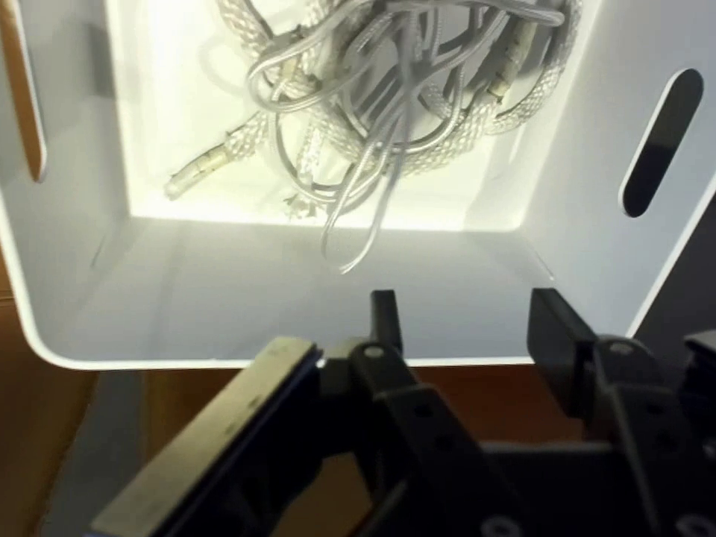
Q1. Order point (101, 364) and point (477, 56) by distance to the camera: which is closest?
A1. Going with point (101, 364).

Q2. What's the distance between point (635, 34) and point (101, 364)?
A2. The distance is about 15.8 in.

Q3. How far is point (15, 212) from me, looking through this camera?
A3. Point (15, 212) sits about 10.1 in away.

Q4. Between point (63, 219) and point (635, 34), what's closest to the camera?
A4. The nearer one is point (63, 219).

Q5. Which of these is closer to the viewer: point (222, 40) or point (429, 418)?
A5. Point (429, 418) is nearer.

